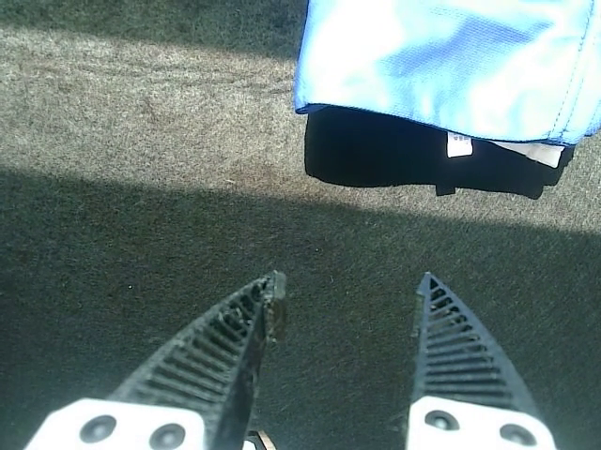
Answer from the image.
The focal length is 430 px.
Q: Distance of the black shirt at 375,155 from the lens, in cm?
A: It's roughly 26.9 centimetres from the lens.
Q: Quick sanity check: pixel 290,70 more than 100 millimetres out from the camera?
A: yes
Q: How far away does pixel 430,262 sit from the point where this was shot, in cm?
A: I'd estimate 27.3 centimetres.
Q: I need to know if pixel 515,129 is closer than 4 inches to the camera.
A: no
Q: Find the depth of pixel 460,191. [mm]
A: It's roughly 277 millimetres from the lens.
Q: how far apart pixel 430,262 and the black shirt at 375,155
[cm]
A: Looks like 7.7 centimetres.
